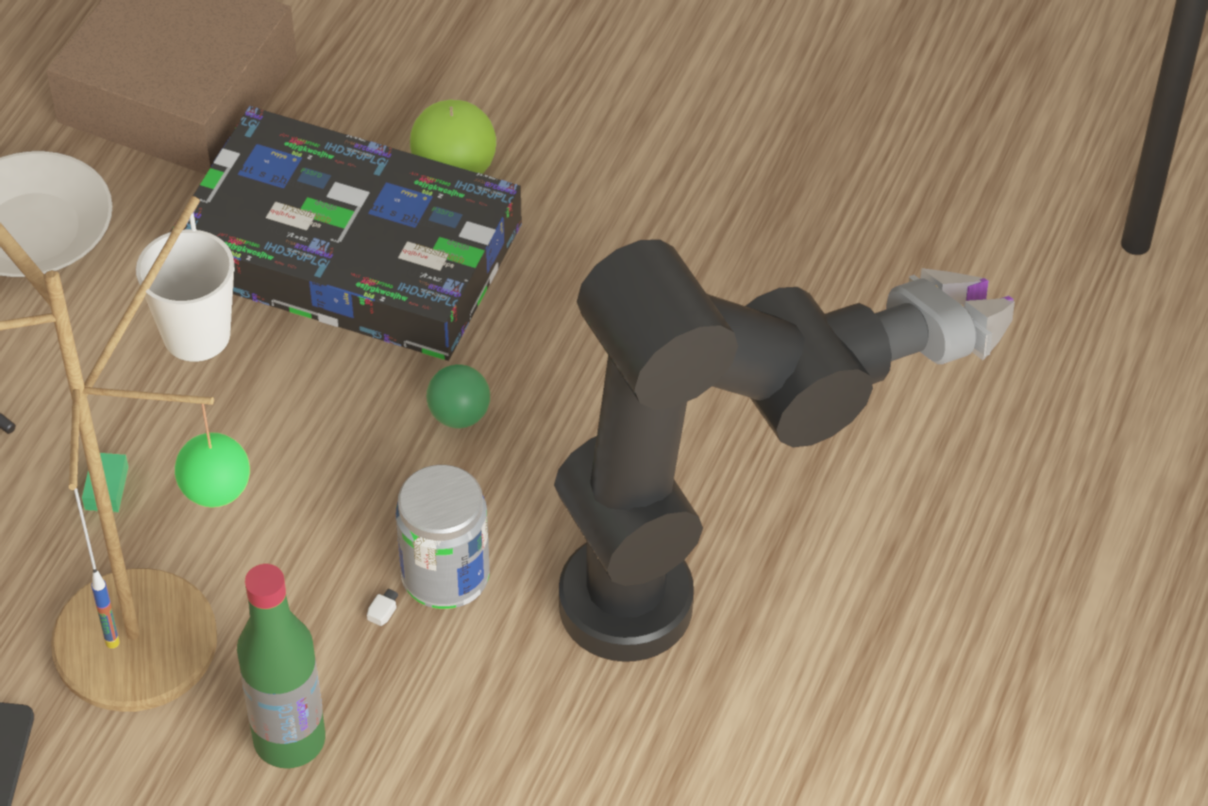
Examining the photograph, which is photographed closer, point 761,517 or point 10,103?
point 761,517

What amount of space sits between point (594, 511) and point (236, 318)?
50.1 cm

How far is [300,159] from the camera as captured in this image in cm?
266.6

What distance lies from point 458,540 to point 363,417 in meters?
0.243

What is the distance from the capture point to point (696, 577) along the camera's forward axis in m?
2.452

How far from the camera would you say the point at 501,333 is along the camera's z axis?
2614 mm

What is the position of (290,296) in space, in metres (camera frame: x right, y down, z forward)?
(-0.286, -0.097, 2.608)

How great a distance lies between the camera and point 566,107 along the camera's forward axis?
9.140 feet

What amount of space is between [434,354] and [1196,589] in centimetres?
70.5

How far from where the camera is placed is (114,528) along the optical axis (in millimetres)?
2270

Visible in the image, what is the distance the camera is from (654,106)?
2.787 metres

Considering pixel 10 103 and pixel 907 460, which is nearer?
pixel 907 460

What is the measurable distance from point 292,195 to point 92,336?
8.77 inches

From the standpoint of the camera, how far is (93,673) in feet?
7.787

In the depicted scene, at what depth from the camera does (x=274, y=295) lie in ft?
8.582

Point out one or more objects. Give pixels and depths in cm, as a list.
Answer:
- plug (382,607): 241.8 cm

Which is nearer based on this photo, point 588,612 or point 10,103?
point 588,612

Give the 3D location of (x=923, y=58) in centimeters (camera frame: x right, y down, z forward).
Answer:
(31.6, -34.1, 282.9)
